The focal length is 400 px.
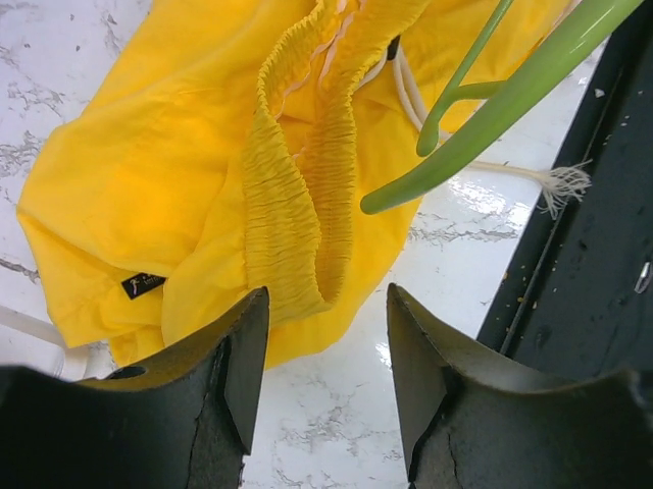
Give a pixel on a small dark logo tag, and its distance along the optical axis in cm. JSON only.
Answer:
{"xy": [143, 286], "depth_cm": 26.1}

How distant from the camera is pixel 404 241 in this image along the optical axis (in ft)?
0.93

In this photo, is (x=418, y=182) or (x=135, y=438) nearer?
(x=135, y=438)

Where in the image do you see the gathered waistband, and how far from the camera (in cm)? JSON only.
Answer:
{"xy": [296, 204], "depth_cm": 21.7}

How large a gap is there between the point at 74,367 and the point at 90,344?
0.03 metres

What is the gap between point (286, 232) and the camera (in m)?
0.22

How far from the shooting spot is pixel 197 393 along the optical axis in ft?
0.23

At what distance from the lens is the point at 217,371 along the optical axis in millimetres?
83

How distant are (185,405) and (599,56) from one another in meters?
0.36

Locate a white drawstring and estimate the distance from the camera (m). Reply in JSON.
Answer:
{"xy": [531, 175], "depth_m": 0.290}

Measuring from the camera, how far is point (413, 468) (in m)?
0.10

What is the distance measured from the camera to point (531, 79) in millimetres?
100

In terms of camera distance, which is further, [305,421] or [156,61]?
[305,421]

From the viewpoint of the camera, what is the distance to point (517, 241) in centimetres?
29.3

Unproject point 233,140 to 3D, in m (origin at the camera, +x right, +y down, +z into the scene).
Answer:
(-0.068, -0.072, 0.272)

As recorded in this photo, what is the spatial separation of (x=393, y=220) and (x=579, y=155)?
0.495ft

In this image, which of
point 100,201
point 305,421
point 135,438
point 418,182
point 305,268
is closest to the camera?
point 135,438

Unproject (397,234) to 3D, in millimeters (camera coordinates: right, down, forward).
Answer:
(45, -8, 278)

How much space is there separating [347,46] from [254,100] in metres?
0.07

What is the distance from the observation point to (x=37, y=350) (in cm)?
27.7
